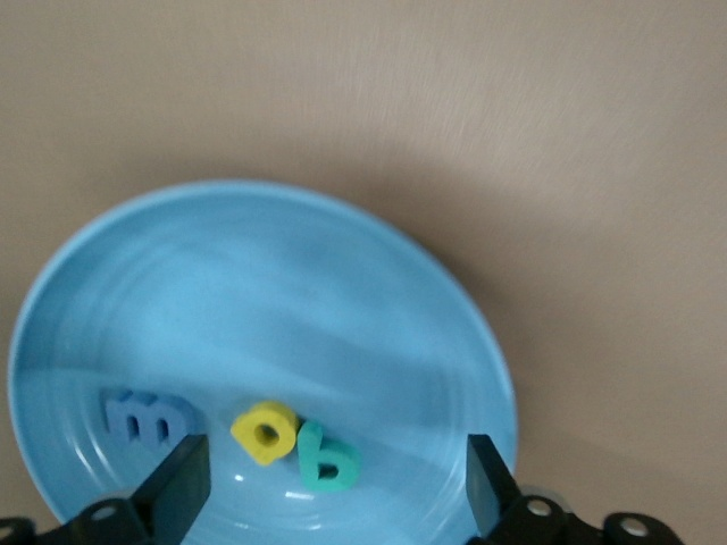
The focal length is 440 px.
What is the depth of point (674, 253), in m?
0.164
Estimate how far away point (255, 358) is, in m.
0.182
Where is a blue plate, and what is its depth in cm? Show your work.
Location: (285, 273)
Endpoints: (9, 363), (504, 363)
Apparent span = 504 - 9 = 495 px
True span ≈ 18.4 cm
Depth = focal length × true span / apparent span = 440 × 18.4 / 495 = 16.4 cm
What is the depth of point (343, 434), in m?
0.189
